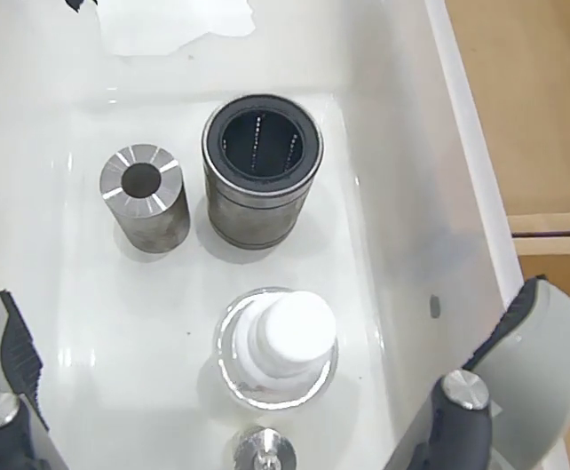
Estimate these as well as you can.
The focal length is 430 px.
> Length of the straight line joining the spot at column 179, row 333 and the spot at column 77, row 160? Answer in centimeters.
12.1
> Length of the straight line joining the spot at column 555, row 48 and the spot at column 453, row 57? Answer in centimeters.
19.6
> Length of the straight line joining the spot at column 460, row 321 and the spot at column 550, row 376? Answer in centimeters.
8.3
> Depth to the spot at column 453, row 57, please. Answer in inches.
6.9
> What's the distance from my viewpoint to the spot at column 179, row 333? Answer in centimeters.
21.7
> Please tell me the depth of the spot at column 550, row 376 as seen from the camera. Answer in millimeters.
85
